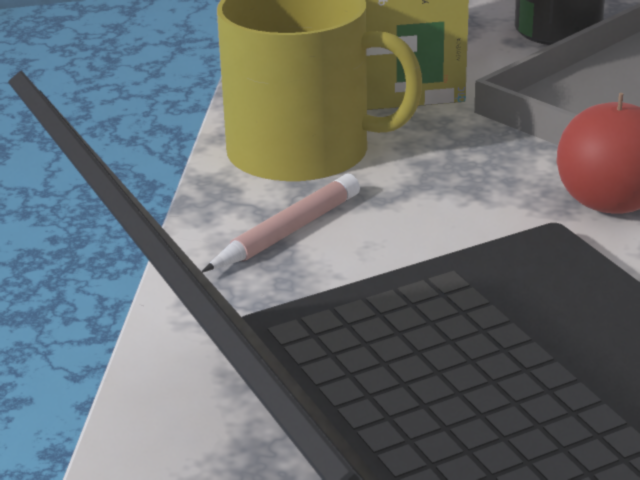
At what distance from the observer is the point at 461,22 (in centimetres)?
93.1

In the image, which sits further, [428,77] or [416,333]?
[428,77]

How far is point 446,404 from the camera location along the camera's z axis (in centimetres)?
65.5

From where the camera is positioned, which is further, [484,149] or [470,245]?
[484,149]

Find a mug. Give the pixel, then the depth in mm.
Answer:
[303, 86], 839 mm

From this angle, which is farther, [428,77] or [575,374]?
[428,77]

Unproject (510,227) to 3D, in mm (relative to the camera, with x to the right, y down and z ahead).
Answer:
(111, -7, 817)

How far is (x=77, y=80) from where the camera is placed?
314.7 cm

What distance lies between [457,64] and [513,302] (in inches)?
10.46

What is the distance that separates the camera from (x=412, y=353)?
2.268ft

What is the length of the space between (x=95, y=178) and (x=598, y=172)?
0.362m

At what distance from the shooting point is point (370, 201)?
33.36 inches

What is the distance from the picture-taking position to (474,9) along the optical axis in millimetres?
1107

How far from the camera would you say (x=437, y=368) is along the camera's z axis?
679mm

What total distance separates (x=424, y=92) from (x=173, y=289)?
1.708 feet

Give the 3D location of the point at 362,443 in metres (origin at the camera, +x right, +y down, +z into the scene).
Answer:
(0.019, 0.092, 0.633)

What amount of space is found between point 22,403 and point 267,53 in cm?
141.8

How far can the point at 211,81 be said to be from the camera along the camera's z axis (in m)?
3.124
